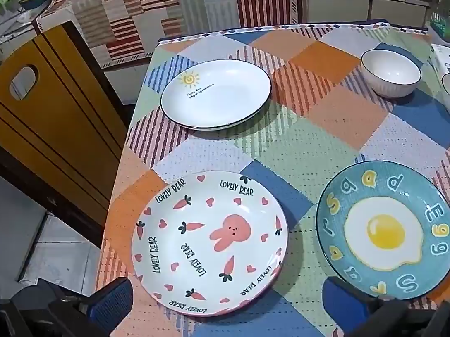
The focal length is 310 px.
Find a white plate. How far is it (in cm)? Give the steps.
Pixel: (210, 239)
Edge pixels: (154, 298), (264, 187)
Span in pixels = sqrt((264 - 154)**2 + (298 - 187)**2) = 156 px
True span ~ 19.8 cm
Depth = focal length * true span / span in pixels = 310 * 19.8 / 156 = 39.3 cm
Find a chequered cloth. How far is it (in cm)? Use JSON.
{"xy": [322, 122], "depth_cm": 49.1}
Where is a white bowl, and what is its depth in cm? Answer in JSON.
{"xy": [389, 71], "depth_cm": 50.3}
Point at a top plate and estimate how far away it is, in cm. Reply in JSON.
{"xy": [386, 231], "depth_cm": 36.7}
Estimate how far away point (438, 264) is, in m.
0.316
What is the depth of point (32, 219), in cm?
137.1
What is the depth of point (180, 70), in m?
0.637
